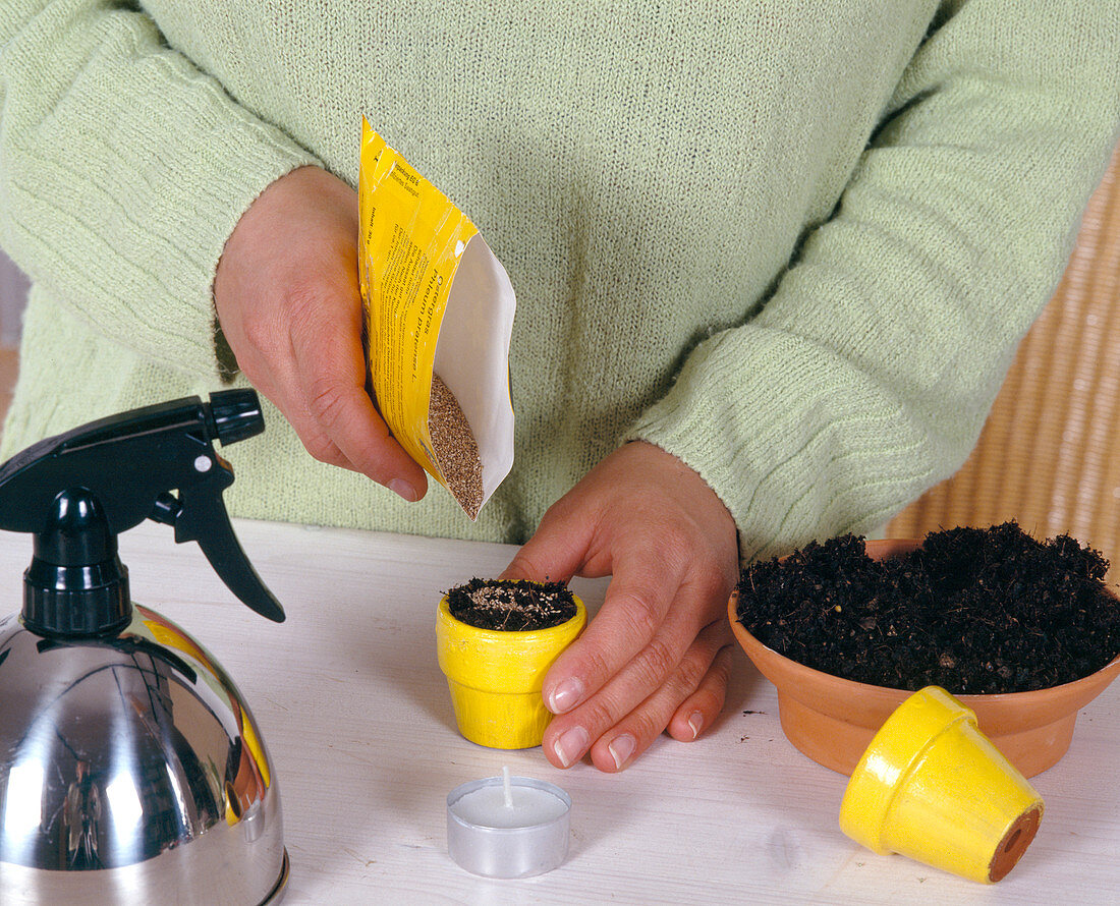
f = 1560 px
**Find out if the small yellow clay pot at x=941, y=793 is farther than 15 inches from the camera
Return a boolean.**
True

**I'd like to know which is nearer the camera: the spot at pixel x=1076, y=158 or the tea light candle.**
The tea light candle, I think.

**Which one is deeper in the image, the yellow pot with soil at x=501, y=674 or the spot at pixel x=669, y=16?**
The spot at pixel x=669, y=16 is more distant.

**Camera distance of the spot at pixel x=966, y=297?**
Looks like 27.6 inches.

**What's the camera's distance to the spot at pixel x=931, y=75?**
30.0 inches, roughly.

